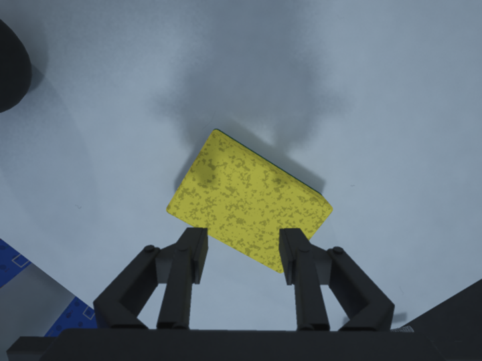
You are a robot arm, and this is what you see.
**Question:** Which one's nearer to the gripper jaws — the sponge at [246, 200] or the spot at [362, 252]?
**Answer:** The sponge at [246, 200]

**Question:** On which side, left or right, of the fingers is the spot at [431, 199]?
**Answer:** Right

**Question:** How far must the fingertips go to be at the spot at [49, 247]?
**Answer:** ~19.4 centimeters

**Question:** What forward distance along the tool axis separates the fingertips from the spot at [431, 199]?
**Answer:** ~8.5 centimeters

